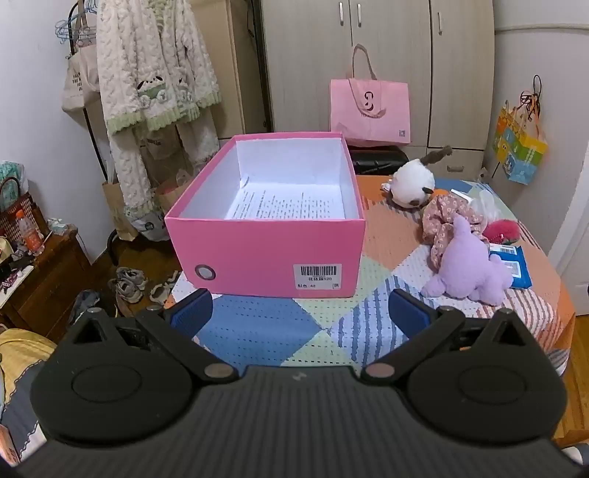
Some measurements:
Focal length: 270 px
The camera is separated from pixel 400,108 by 93.8 cm.
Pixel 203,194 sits 36.1 cm from the camera.
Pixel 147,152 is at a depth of 128.0 cm.
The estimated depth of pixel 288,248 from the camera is 26.4 cm.
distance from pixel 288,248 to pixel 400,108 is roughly 92.0 cm
